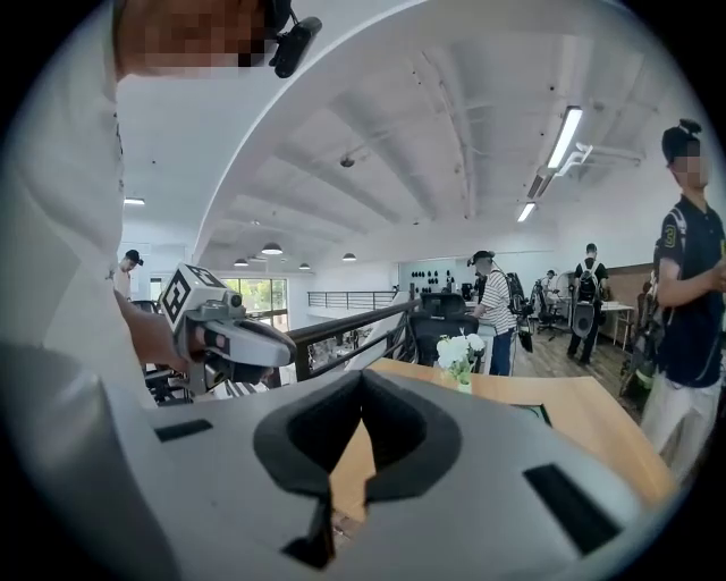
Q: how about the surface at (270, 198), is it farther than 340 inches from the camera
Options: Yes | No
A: No
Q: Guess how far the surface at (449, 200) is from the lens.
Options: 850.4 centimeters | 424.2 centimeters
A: 424.2 centimeters
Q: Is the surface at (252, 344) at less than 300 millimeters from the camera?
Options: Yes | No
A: Yes
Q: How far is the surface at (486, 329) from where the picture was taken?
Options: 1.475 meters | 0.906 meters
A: 1.475 meters
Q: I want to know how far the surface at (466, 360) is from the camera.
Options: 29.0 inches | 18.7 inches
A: 18.7 inches
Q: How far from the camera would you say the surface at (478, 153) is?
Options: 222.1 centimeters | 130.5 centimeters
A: 222.1 centimeters
